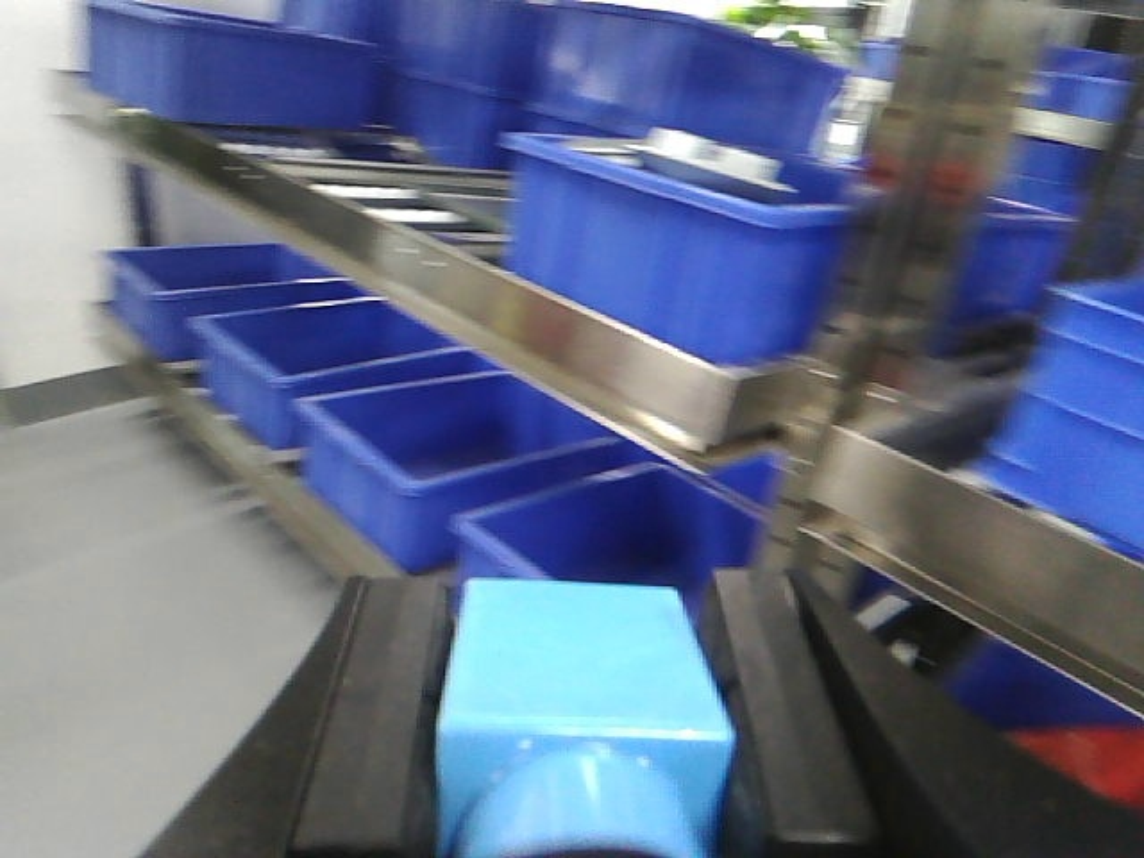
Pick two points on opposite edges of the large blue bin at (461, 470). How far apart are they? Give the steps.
Actual span: about 56.6 cm
Edges: (318, 491), (620, 448)
Apparent span = sqrt((620 - 318)^2 + (491 - 448)^2) = 305 px
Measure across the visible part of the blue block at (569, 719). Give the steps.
Actual span: about 3.0 cm
Edges: (440, 719), (728, 719)
Apparent span = 728 - 440 = 288 px
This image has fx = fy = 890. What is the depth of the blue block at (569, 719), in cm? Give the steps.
Distance from the camera = focal length * actual span / apparent span = 890 * 3.0 / 288 = 9.3 cm
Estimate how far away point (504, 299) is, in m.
0.914
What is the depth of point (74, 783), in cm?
148.4
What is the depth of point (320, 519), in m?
1.640
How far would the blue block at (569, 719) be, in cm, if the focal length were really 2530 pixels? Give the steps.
Distance from the camera = focal length * actual span / apparent span = 2530 * 3.0 / 288 = 26.4 cm
